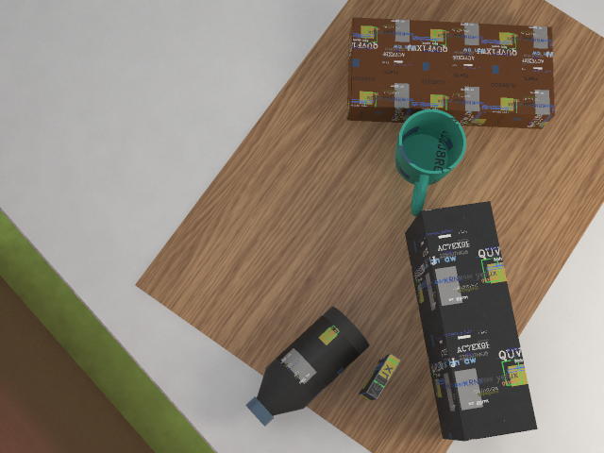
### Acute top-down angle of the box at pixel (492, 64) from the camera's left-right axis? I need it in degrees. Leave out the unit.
2

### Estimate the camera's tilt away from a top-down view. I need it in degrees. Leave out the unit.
13

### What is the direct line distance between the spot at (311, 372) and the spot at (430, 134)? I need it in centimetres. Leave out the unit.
30.8

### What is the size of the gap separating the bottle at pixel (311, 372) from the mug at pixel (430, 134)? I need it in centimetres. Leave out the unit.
13.3

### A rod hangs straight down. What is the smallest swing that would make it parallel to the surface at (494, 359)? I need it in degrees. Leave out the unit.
90

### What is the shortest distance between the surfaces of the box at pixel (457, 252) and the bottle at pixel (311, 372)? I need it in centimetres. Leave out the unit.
6.5

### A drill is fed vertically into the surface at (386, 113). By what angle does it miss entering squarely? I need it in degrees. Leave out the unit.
90

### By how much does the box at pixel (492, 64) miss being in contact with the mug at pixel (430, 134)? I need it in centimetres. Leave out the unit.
0.7

